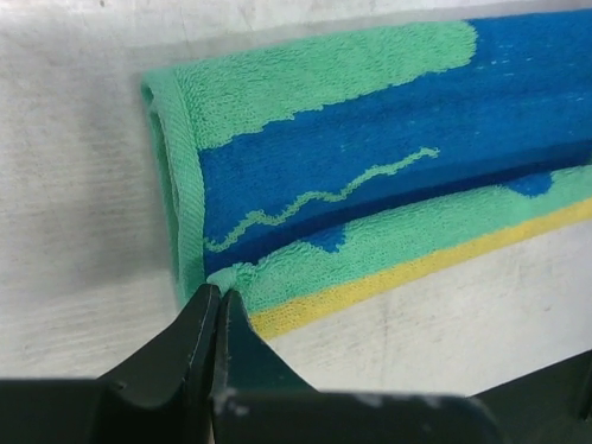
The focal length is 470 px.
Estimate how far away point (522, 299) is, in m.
0.30
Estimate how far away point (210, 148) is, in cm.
16.2
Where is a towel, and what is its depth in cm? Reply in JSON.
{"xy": [336, 167], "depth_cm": 19.0}
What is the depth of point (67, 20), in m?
0.14
